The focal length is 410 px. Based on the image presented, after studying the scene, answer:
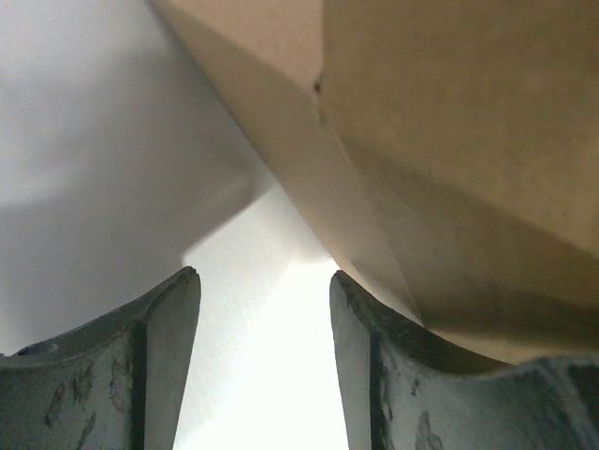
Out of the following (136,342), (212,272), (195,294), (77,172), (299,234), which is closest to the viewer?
(136,342)

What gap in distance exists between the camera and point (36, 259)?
10.7 cm

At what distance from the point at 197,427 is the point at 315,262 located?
0.097 metres

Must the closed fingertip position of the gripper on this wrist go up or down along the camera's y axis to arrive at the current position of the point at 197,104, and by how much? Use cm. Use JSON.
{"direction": "up", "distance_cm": 5.9}

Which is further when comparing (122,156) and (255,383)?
(255,383)

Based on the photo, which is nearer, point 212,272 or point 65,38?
point 65,38

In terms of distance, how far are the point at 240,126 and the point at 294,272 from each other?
8.3 centimetres

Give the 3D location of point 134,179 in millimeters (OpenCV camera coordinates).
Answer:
(-52, -14, 124)

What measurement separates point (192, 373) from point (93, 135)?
0.103 metres

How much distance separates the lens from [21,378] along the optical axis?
0.147 ft

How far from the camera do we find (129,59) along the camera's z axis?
0.372 feet

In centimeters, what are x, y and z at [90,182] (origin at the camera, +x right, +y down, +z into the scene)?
(-6.0, -1.2, 11.3)

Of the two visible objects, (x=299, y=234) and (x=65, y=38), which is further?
(x=299, y=234)

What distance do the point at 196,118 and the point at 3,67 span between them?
5.7cm

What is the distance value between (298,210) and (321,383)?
0.125 m

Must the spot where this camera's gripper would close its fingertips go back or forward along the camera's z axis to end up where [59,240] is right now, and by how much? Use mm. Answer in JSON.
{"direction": "back", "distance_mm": 38}

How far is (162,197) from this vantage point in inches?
5.24

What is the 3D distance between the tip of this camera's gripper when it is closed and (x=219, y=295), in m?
0.028

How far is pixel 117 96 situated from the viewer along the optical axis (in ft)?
0.372

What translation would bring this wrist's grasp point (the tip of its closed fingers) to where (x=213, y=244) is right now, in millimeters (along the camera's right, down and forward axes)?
(-20, -11, 7)

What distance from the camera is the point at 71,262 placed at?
0.115 m

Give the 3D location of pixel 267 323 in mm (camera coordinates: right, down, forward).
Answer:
(-16, 48, 195)

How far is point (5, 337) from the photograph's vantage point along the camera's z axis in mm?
105

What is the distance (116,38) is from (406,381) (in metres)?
0.111

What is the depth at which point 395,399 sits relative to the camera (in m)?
0.067

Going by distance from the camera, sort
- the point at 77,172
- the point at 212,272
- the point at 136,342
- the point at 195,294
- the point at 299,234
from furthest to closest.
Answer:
the point at 299,234 > the point at 212,272 > the point at 195,294 > the point at 77,172 > the point at 136,342

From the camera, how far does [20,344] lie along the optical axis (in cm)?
10.9
